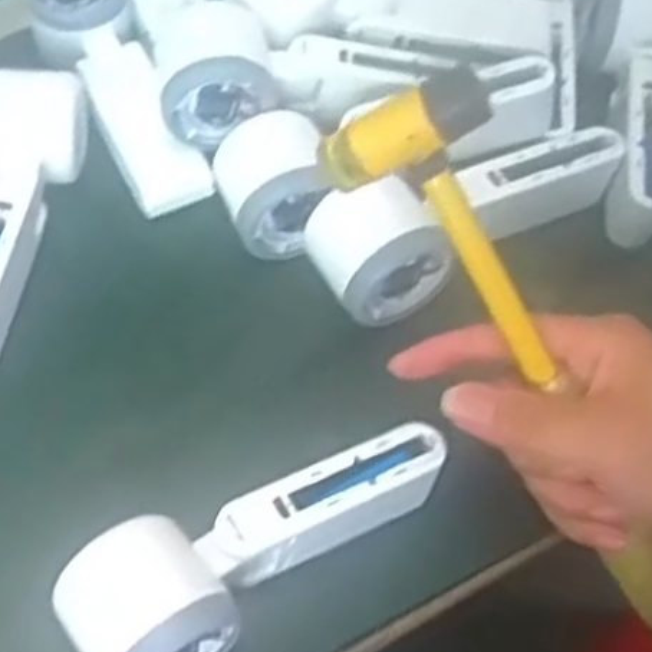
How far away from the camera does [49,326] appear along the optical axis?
0.483 meters

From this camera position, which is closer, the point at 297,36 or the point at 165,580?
the point at 165,580

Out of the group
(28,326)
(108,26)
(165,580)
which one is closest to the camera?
(165,580)

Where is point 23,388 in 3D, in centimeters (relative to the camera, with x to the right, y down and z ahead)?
(-14.5, 3.0, 46.8)

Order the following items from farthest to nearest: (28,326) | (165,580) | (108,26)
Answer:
(108,26), (28,326), (165,580)

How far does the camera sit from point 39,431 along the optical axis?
18.21 inches

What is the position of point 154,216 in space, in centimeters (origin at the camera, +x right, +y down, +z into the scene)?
(-9.0, -5.7, 51.4)

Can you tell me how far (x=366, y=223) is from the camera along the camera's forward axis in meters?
0.467

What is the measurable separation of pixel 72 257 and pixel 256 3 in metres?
0.159

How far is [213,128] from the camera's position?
0.505 m

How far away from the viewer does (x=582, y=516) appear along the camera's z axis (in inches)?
16.54

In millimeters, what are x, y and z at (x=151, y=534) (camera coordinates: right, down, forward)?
(-68, 81, 384)

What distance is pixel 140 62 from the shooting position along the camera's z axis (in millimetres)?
540

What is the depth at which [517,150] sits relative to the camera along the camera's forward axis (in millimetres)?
514

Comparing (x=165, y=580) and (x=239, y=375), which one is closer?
(x=165, y=580)

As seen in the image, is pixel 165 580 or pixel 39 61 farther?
pixel 39 61

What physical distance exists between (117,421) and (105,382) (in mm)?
20

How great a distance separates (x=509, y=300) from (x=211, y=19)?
0.226m

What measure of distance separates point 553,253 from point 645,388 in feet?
0.430

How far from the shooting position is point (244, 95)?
1.615 ft

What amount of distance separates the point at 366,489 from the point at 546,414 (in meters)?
0.075

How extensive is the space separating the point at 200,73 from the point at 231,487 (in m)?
0.197

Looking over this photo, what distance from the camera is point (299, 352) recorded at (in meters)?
0.496
